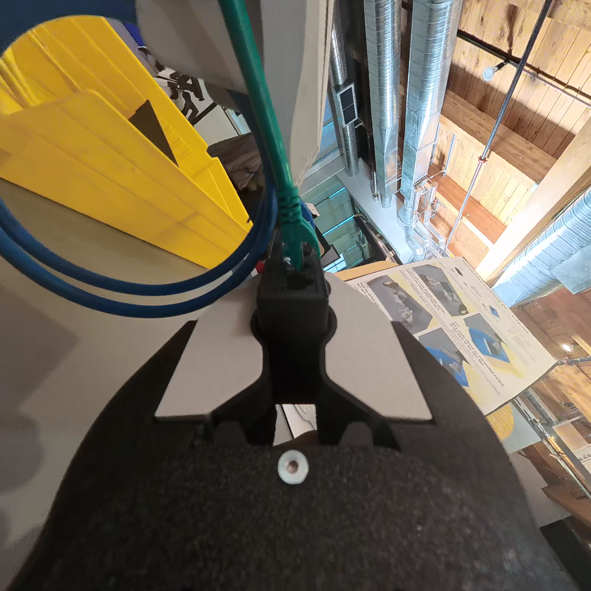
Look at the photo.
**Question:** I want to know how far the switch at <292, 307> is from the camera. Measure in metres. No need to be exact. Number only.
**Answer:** 0.08

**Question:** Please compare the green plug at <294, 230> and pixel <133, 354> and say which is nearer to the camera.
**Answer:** green plug at <294, 230>

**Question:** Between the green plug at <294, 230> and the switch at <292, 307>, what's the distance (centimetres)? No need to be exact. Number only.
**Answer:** 3

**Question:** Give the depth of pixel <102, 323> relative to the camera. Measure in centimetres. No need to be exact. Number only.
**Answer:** 19

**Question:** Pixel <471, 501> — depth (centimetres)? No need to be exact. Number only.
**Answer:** 5

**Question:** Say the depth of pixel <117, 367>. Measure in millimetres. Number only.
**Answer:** 186

